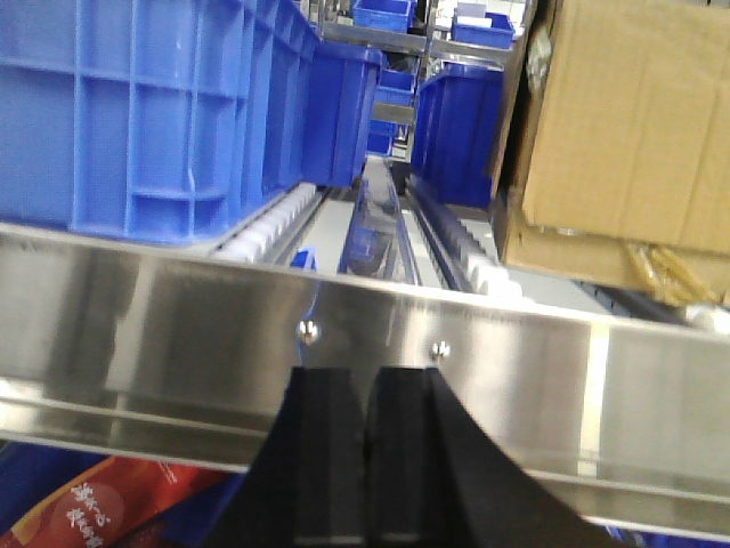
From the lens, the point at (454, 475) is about 7.7 cm away.
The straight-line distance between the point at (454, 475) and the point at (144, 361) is 18.5 cm.
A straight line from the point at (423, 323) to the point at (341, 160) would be 51.3 cm long.
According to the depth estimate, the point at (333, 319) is 23.4 cm from the camera.
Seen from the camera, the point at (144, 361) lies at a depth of 23.1 cm.
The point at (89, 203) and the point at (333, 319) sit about 15.3 cm from each other.
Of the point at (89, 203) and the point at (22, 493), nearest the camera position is the point at (89, 203).
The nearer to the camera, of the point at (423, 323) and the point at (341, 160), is the point at (423, 323).
